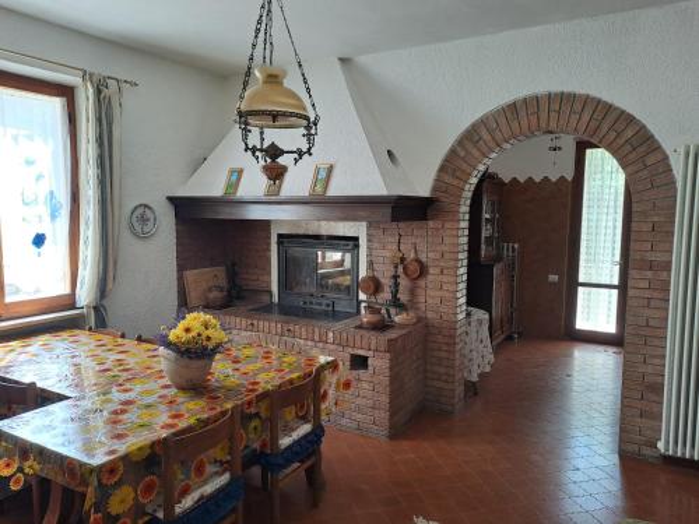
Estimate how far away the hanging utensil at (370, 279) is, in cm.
501.4
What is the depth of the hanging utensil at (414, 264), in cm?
479.3
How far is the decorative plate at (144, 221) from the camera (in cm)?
506.4
